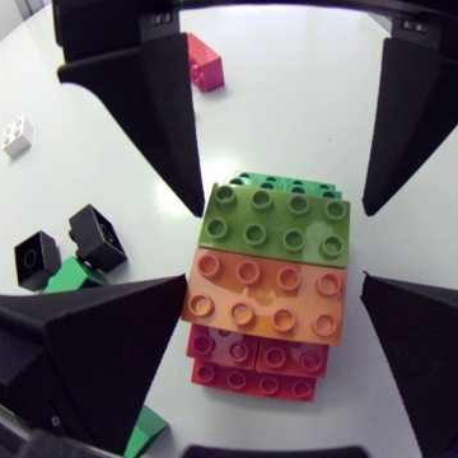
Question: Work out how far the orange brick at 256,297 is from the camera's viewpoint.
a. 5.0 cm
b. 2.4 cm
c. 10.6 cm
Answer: c

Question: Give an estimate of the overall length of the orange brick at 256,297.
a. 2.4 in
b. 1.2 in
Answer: a

